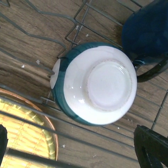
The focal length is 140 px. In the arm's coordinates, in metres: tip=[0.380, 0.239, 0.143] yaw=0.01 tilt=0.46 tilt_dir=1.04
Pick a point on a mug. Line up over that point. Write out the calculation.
Mug: pixel (153, 31)
Spot straight below the gripper: (50, 101)
Offset right in the image: about 0.108 m
Offset up in the image: about 0.092 m
Image right, in the arm's axes = (cos(yaw), sin(yaw)) = (cos(0.01), sin(0.01)) = (1.000, 0.010)
Image up, in the arm's axes = (-sin(yaw), cos(yaw)) = (-0.010, 1.000)
Move = offset right * image right + offset up * image up = 0.108 * (1.000, 0.010) + 0.092 * (-0.010, 1.000) = (0.107, 0.093) m
Goal = tip + move = (0.380, 0.239) + (0.107, 0.093) = (0.487, 0.332) m
Length of the move = sqrt(0.107^2 + 0.093^2) = 0.142 m
Lined up already (within 0.02 m)? 0.142 >= 0.02, so no
